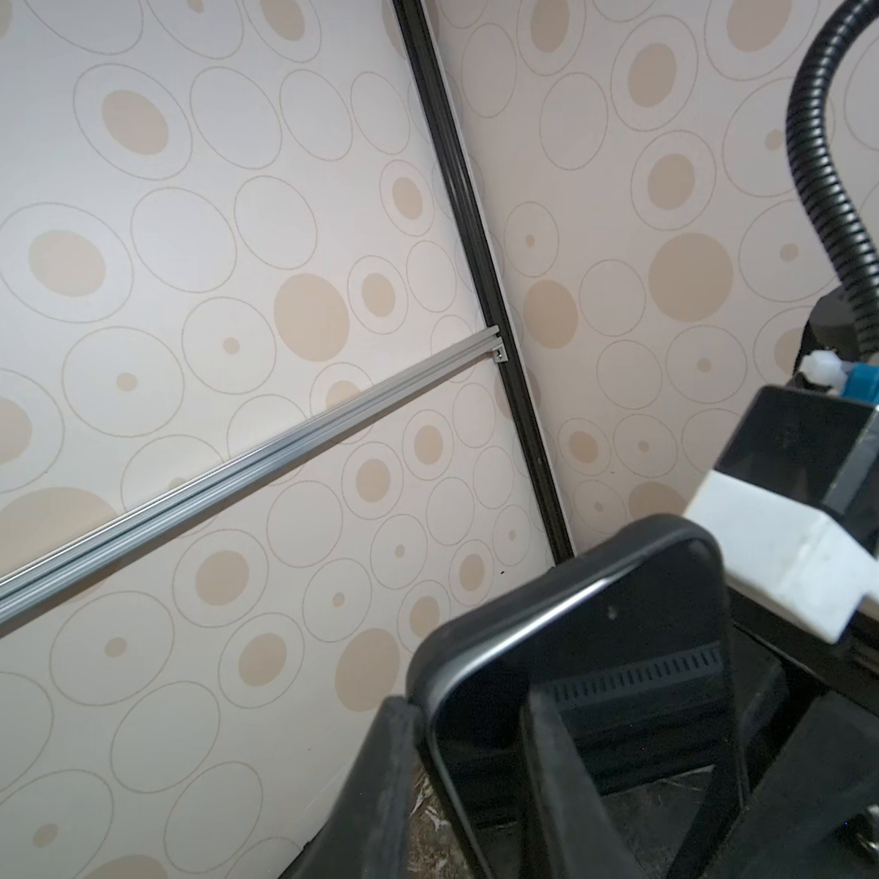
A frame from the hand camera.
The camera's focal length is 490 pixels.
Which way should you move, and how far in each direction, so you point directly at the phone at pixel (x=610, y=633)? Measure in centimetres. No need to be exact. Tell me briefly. Correction is 3 cm to the right and 1 cm up.
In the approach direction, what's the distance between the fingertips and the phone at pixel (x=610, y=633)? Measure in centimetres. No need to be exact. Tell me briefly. Roughly 1 cm.
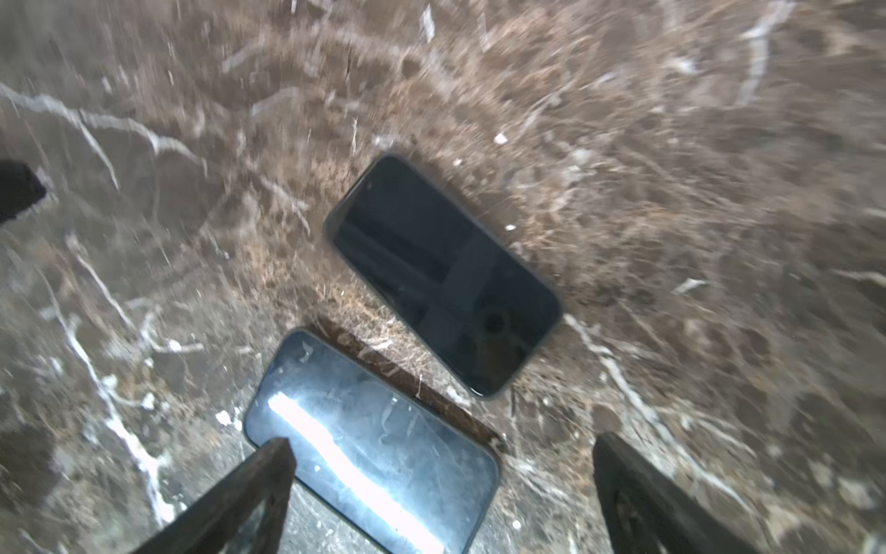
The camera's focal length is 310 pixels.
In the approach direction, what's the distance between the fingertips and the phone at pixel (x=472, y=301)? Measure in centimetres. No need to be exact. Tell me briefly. Roughly 10 cm.
